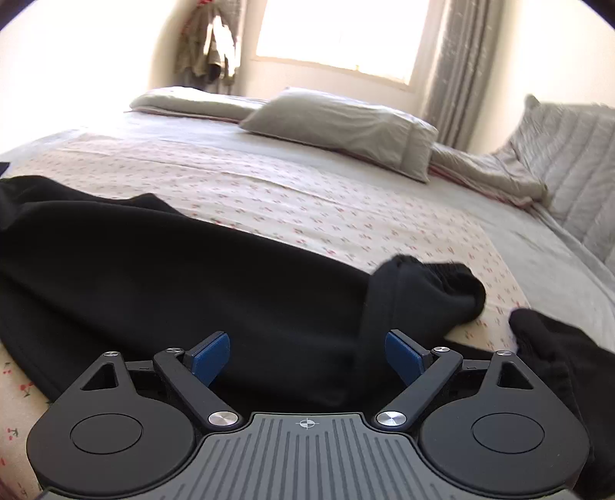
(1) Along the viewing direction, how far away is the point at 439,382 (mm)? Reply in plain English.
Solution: The point at 439,382 sits 70 mm from the camera.
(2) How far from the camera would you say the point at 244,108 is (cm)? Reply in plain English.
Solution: Measured from the camera, the point at 244,108 is 104.7 cm away.
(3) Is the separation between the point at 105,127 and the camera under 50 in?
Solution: Yes.
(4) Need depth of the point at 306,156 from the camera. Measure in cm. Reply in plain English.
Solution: The depth of the point at 306,156 is 74.9 cm.
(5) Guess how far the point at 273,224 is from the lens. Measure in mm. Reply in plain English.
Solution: The range from the camera to the point at 273,224 is 382 mm.
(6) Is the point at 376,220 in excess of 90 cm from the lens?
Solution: No.
